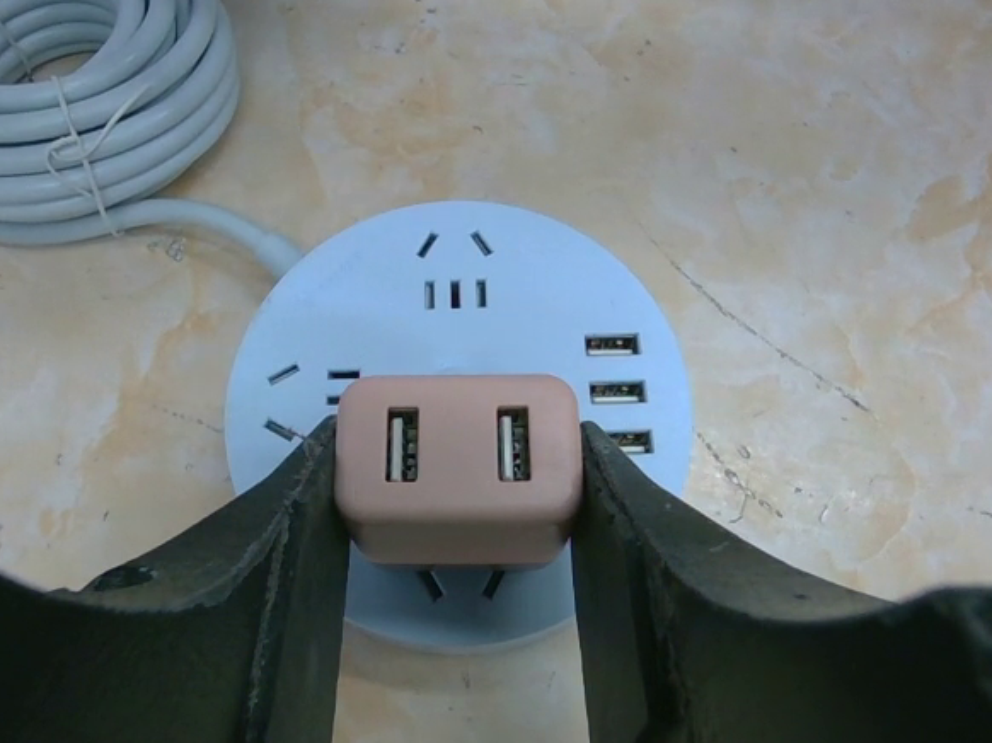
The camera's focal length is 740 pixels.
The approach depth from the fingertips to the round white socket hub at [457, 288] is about 1.8 in.
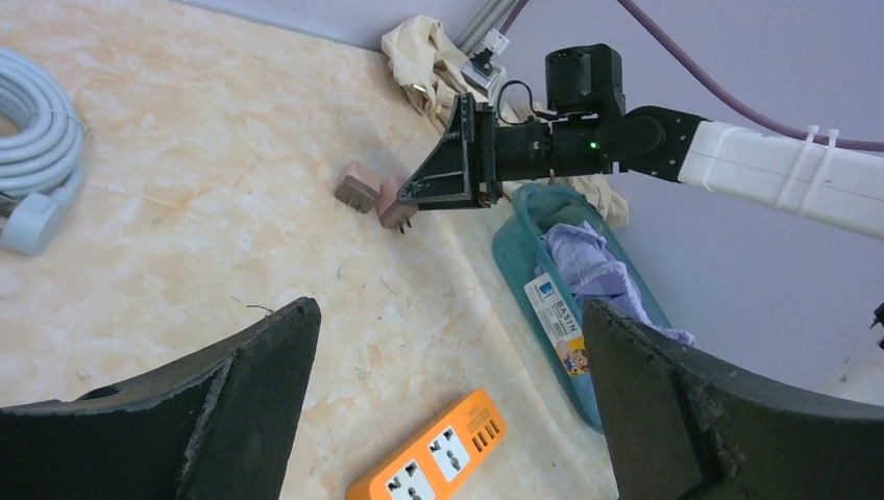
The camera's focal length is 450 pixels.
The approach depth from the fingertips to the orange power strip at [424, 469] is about 0.4 in.
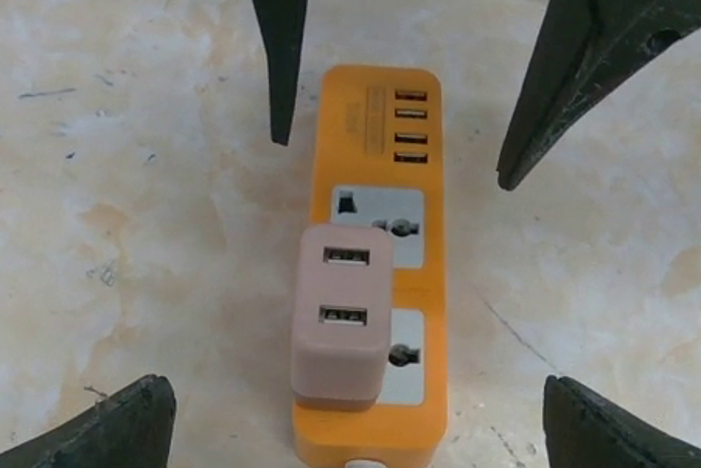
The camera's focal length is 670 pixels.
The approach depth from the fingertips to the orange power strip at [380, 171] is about 4.7 in.
